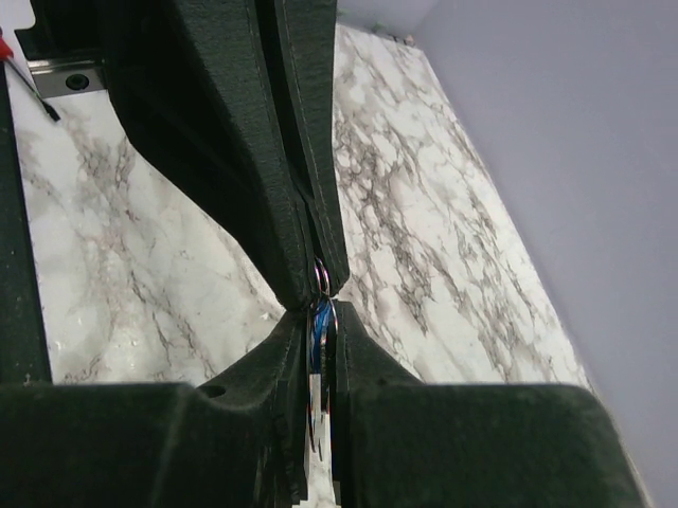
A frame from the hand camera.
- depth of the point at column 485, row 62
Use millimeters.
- 778 mm.
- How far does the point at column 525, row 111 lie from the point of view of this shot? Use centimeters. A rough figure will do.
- 73 cm.
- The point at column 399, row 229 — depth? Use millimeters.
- 573 mm.
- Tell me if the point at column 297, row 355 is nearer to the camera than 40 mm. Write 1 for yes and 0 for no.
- 0
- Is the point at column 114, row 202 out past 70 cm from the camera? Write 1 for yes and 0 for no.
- 0
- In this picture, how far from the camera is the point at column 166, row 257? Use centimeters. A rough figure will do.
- 38 cm.
